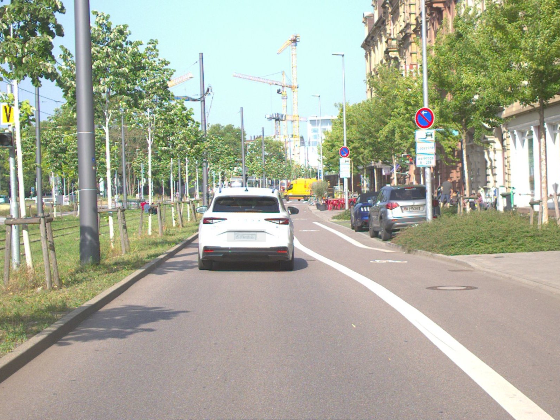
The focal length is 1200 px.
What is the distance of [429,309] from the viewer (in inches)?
592

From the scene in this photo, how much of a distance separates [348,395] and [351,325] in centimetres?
443

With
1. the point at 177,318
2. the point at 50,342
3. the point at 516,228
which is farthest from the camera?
the point at 516,228

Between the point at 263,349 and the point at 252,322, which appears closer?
the point at 263,349

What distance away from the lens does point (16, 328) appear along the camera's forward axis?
12.3 metres

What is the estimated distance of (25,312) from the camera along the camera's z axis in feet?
46.6

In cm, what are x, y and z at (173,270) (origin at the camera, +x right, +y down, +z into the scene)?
(-200, 114, 2255)

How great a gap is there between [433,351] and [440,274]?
10519 millimetres

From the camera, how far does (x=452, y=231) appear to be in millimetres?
28287

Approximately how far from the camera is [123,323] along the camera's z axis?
1364cm

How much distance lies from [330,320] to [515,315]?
225cm

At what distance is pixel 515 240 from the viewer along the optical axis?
87.5 feet

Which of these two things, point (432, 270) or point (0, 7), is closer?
point (0, 7)

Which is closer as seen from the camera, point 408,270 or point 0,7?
point 0,7

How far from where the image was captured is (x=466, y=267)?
23.7 meters

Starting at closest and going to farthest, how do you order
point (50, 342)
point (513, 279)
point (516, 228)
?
point (50, 342) → point (513, 279) → point (516, 228)

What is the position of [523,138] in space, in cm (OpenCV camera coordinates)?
(1079, -318, 5339)

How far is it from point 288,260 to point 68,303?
7.15m

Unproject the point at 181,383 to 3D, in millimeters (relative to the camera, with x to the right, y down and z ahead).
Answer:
(-770, 1354, 9406)

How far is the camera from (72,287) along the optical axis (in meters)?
18.1

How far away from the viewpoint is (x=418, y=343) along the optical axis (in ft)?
38.9

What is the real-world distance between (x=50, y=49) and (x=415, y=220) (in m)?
19.1

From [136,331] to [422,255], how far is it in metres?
16.0
